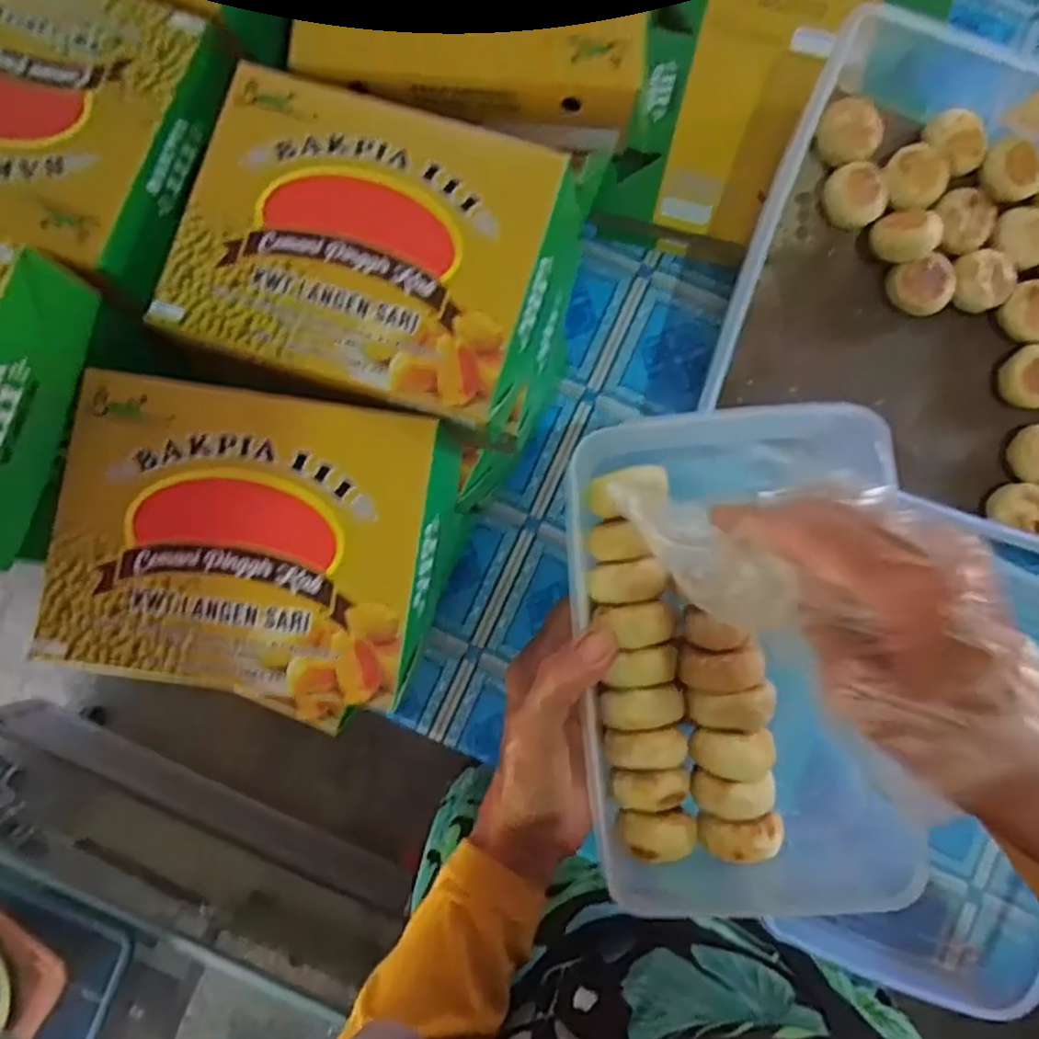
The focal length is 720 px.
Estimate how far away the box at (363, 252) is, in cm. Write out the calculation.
Endpoints: (190, 190), (566, 305)
True span ≈ 18.3 cm
Apparent span = √((566 - 190)² + (305 - 190)²) = 393 px
Distance from the camera = focal length × true span / apparent span = 720 × 18.3 / 393 = 33.5 cm
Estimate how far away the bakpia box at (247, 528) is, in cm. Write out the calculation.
Endpoints: (56, 504), (446, 580)
True span ≈ 18.0 cm
Apparent span = √((446 - 56)² + (580 - 504)²) = 397 px
Distance from the camera = focal length × true span / apparent span = 720 × 18.0 / 397 = 32.6 cm
